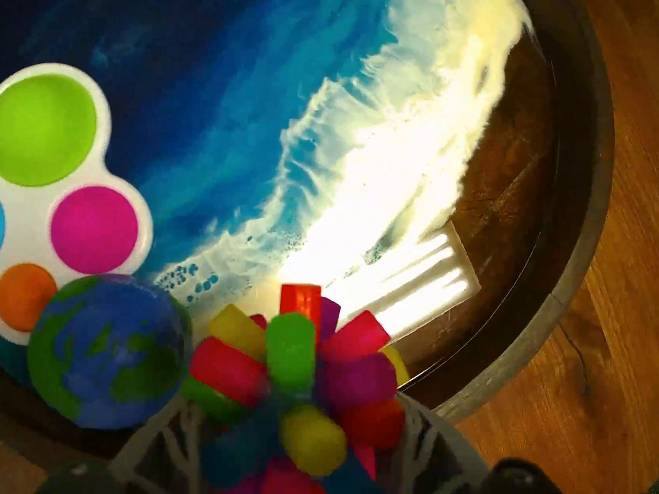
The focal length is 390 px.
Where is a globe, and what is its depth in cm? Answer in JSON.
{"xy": [105, 351], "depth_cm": 13.1}
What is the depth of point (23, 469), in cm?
19.4
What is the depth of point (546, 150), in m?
0.223
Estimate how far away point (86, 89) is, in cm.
17.9
